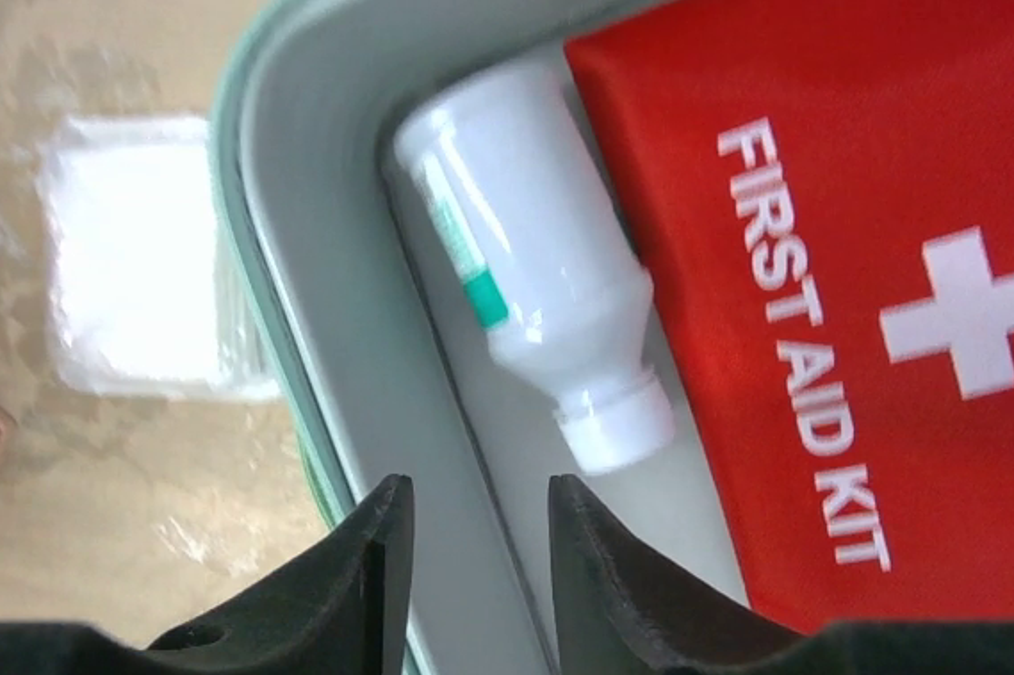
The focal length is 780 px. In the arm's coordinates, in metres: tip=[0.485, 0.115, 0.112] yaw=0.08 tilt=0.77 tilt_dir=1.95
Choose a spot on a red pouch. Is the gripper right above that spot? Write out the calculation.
Red pouch: pixel (916, 146)
Spot straight below the gripper: (546, 429)
Offset right in the picture: about 0.085 m
Offset up in the picture: about 0.068 m
Picture right, in the arm's axes = (cos(yaw), sin(yaw)) = (cos(0.08), sin(0.08)) = (0.997, 0.080)
Picture up, in the arm's axes = (-sin(yaw), cos(yaw)) = (-0.080, 0.997)
Move = offset right * picture right + offset up * picture up = 0.085 * (0.997, 0.080) + 0.068 * (-0.080, 0.997) = (0.079, 0.075) m
New position = tip + move = (0.485, 0.115) + (0.079, 0.075) = (0.564, 0.190) m
Length of the move = sqrt(0.079^2 + 0.075^2) = 0.109 m
Lined up (within 0.02 m)? 0.109 >= 0.02, so no
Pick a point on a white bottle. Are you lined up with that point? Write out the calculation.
White bottle: pixel (492, 154)
Spot straight below the gripper: (546, 429)
Offset right in the picture: about -0.011 m
Offset up in the picture: about 0.068 m
Picture right, in the arm's axes = (cos(yaw), sin(yaw)) = (cos(0.08), sin(0.08)) = (0.997, 0.080)
Picture up, in the arm's axes = (-sin(yaw), cos(yaw)) = (-0.080, 0.997)
Move = offset right * picture right + offset up * picture up = -0.011 * (0.997, 0.080) + 0.068 * (-0.080, 0.997) = (-0.016, 0.067) m
New position = tip + move = (0.485, 0.115) + (-0.016, 0.067) = (0.469, 0.182) m
Length of the move = sqrt((-0.016)^2 + 0.067^2) = 0.069 m
Lined up (within 0.02 m)? 0.069 >= 0.02, so no
